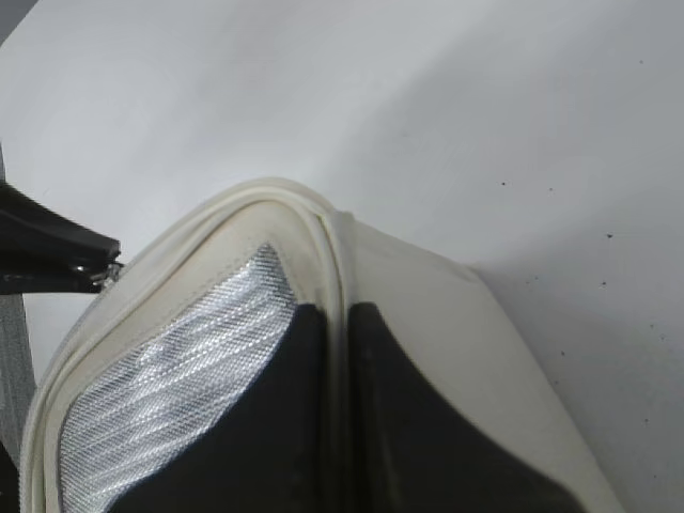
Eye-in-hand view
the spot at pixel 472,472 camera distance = 0.061 m
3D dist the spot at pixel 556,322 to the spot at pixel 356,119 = 0.146 m
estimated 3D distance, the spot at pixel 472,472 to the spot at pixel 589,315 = 0.164 m
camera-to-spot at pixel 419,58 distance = 0.270 m
